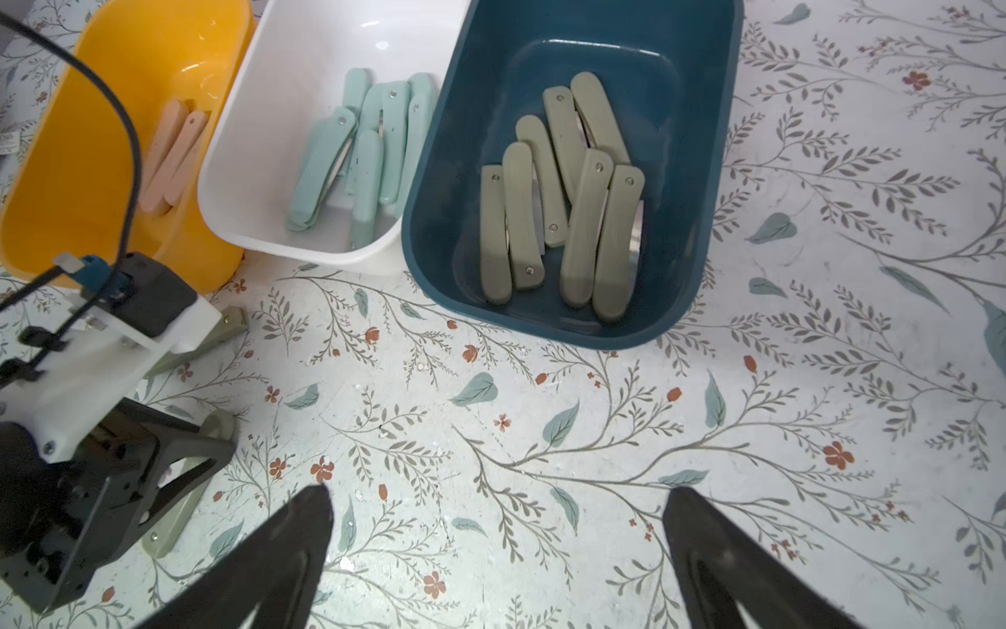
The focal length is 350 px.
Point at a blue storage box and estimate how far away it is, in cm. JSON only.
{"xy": [658, 49], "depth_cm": 26.9}
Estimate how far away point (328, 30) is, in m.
0.307
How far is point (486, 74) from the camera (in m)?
0.260
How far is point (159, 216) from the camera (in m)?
0.319
